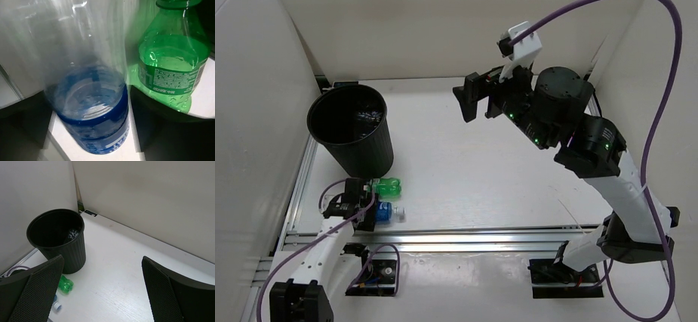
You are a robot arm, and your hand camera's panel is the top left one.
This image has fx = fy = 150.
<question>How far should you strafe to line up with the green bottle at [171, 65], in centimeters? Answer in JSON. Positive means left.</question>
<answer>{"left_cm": -6.7}</answer>
